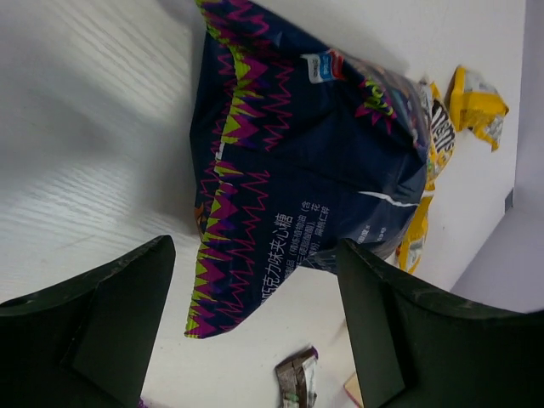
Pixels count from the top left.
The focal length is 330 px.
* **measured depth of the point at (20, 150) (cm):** 14.2
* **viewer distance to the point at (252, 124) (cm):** 16.5
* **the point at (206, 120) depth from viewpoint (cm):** 17.9
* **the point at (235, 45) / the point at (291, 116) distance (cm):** 4.4
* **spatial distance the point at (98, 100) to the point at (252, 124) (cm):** 7.2
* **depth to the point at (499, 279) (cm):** 87.2
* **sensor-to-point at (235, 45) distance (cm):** 16.0
